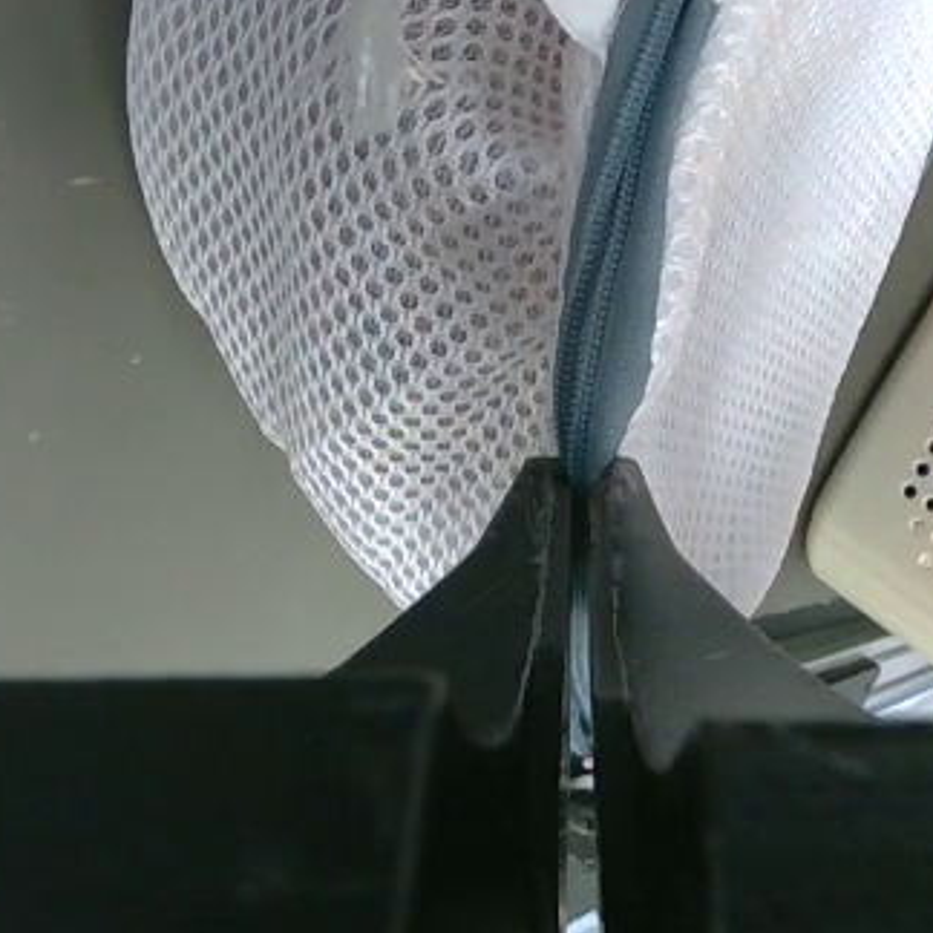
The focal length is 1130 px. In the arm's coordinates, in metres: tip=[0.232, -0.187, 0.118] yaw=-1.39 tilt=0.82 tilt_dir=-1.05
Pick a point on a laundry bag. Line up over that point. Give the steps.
Laundry bag: at (416, 136)
Spot straight below the gripper: (509, 435)
Offset right in the image ≈ 0.005 m, ignoring height (the point only appears left of the landing spot because of the viewpoint)
Offset up in the image ≈ 0.036 m
Image right, in the arm's axes = (cos(yaw), sin(yaw)) = (cos(-1.39), sin(-1.39)) = (0.180, -0.984)
Image up, in the arm's axes = (-sin(yaw), cos(yaw)) = (0.984, 0.180)
Move = offset right × image right + offset up × image up = 0.005 × (0.180, -0.984) + 0.036 × (0.984, 0.180) = (0.036, 0.002) m
Target = tip + move = (0.232, -0.187) + (0.036, 0.002) = (0.268, -0.185) m
Length of the move = √(0.036² + 0.002²) = 0.036 m
Lined up before the move (within 0.02 m)? 0.036 ≥ 0.02, so no
